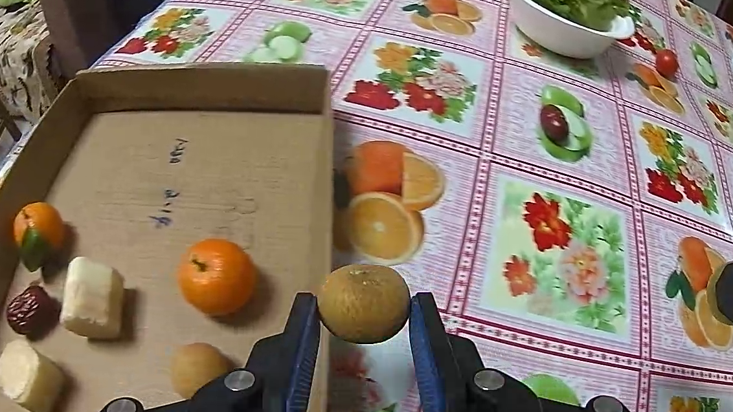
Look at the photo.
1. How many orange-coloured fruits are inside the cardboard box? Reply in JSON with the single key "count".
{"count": 2}
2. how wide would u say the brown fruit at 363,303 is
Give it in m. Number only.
0.028
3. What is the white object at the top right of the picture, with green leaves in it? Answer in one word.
Bowl
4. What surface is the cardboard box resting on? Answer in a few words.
A table with a patterned tablecloth
